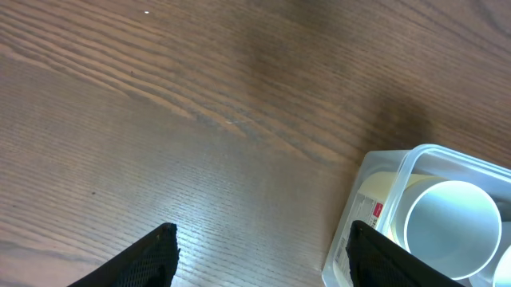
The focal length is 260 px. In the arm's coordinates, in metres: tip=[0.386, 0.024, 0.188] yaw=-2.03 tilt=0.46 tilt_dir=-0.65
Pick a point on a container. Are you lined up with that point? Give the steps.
Container: pixel (393, 168)
Spot straight below the gripper: (239, 172)
Offset right in the picture ≈ 0.131 m
Offset up in the picture ≈ 0.013 m
Picture right, in the arm's axes = (cos(yaw), sin(yaw)) = (cos(-2.03), sin(-2.03)) = (-0.443, -0.896)
Picture up, in the arm's axes = (-sin(yaw), cos(yaw)) = (0.896, -0.443)
Move = offset right · picture right + offset up · picture up = 0.131 · (-0.443, -0.896) + 0.013 · (0.896, -0.443) = (-0.046, -0.123) m
Goal = tip + move = (0.386, 0.024) + (-0.046, -0.123) = (0.340, -0.099) m
Length of the move = √((-0.046)² + (-0.123)²) = 0.131 m
Lined up (within 0.02 m)? 0.131 ≥ 0.02, so no
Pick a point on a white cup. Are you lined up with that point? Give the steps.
White cup: pixel (445, 226)
Spot straight below the gripper: (239, 172)
Offset right in the picture ≈ 0.186 m
Offset up in the picture ≈ -0.040 m
Picture right, in the arm's axes = (cos(yaw), sin(yaw)) = (cos(-2.03), sin(-2.03)) = (-0.443, -0.896)
Picture up, in the arm's axes = (-sin(yaw), cos(yaw)) = (0.896, -0.443)
Move = offset right · picture right + offset up · picture up = 0.186 · (-0.443, -0.896) + (-0.040) · (0.896, -0.443) = (-0.118, -0.149) m
Goal = tip + move = (0.386, 0.024) + (-0.118, -0.149) = (0.268, -0.125) m
Length of the move = √((-0.118)² + (-0.149)²) = 0.190 m
Lined up (within 0.02 m)? 0.190 ≥ 0.02, so no
